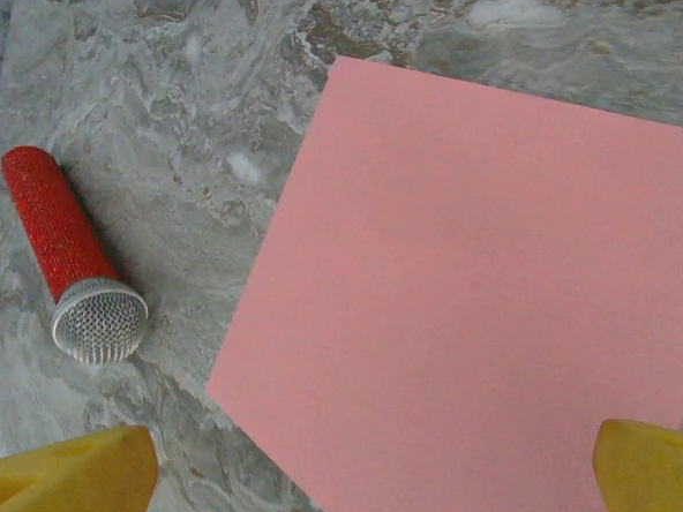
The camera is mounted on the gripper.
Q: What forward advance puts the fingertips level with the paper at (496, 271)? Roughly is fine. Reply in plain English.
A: That'd be 9 cm.
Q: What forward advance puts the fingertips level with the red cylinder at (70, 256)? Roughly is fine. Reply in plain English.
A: That'd be 20 cm.
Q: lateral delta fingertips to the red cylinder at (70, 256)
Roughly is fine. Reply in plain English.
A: 19 cm left to line up with the red cylinder at (70, 256).
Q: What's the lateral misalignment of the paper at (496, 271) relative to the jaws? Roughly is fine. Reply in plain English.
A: Something like 5 cm right.
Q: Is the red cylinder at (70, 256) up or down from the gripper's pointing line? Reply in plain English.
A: In the tool frame, pointing straight at the red cylinder at (70, 256) requires the gripper to move down.
